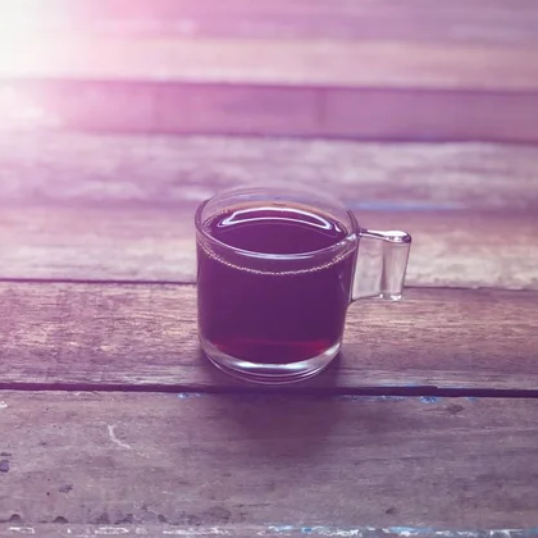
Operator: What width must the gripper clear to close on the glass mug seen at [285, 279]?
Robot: 8.9 cm
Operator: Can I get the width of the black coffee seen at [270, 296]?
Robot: 7.0 cm
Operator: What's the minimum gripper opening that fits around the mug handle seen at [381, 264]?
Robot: 2.3 cm
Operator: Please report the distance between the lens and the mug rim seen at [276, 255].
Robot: 60.8 cm
